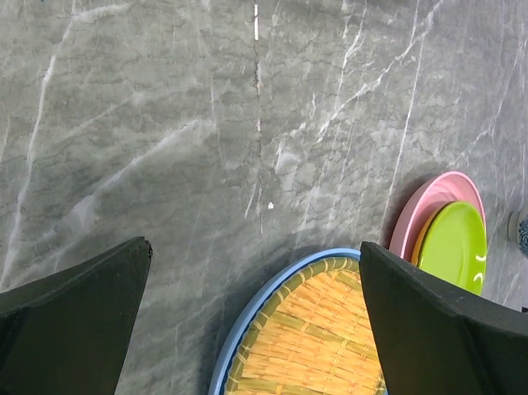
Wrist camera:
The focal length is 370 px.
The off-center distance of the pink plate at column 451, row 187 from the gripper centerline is 8.1in right.
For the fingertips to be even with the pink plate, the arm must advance 7.5in.
